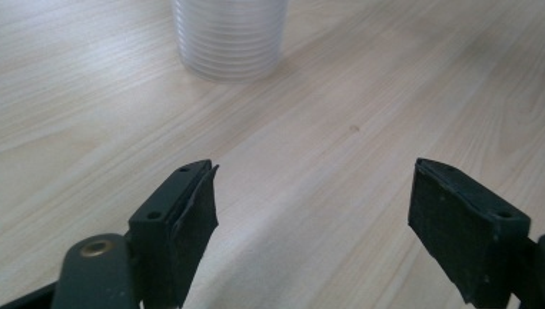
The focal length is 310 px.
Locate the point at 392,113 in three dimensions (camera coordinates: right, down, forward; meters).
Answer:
(0.080, -0.027, 0.205)

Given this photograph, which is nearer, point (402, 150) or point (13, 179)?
point (13, 179)

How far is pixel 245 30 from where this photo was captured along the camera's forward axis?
0.581ft

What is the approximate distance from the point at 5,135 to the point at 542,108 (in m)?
0.35

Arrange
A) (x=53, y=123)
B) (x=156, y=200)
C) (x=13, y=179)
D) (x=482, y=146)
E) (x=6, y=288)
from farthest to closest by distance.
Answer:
1. (x=482, y=146)
2. (x=53, y=123)
3. (x=13, y=179)
4. (x=6, y=288)
5. (x=156, y=200)

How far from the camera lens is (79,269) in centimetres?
6.0

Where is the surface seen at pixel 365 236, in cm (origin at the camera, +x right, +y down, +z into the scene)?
(4.6, 4.0, 14.9)

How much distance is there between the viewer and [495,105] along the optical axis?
8.80 inches

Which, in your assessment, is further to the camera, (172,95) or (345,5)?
(345,5)

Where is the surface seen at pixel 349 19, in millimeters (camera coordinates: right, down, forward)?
(68, -119, 272)

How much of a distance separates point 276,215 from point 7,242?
114mm

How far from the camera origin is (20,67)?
19.1 cm

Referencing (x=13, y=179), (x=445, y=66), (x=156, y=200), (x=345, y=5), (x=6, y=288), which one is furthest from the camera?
(x=345, y=5)

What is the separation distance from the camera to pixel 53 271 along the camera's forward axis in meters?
0.12

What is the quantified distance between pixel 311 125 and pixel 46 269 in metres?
0.15

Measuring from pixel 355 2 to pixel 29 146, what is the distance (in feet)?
0.91

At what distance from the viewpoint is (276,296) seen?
129 millimetres

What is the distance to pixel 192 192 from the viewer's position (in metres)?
0.08

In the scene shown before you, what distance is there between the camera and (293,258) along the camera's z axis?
0.457 ft

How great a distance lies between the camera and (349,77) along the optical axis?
0.727ft

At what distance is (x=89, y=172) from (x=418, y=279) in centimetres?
16.5

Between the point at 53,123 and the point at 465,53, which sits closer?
the point at 53,123

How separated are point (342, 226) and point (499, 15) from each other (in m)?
0.32
